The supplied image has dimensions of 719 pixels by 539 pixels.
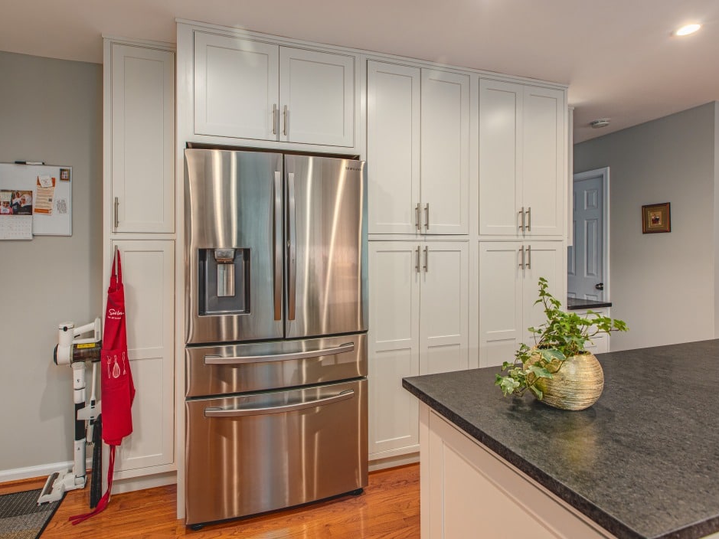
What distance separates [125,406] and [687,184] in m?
4.37

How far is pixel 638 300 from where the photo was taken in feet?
12.7

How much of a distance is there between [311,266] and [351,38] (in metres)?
1.28

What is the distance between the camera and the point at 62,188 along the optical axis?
2.52 m

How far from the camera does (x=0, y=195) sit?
2.41 metres

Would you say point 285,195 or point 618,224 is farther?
point 618,224

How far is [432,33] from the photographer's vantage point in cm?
227

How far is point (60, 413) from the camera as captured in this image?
8.30 feet

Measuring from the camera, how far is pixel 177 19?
2.06 metres

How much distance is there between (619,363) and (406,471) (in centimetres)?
156

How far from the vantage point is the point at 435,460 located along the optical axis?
119 centimetres

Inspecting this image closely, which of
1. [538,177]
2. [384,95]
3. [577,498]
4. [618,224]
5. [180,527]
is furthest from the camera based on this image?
[618,224]

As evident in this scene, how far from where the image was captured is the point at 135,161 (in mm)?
2317

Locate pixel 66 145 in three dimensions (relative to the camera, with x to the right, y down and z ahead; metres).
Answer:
(-1.78, -0.75, 2.53)

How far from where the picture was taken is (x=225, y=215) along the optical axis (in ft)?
6.56

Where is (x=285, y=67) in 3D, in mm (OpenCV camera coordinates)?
(-398, -1091, 2272)

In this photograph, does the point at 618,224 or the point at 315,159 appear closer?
the point at 315,159

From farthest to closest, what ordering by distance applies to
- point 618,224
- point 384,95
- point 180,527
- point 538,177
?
1. point 618,224
2. point 538,177
3. point 384,95
4. point 180,527

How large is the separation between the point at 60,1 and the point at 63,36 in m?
0.38

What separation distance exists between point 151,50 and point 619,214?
411 centimetres

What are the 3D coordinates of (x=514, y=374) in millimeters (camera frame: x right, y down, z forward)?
(395, 267, 1079)

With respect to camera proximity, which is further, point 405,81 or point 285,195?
point 405,81

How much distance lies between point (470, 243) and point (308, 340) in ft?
4.13
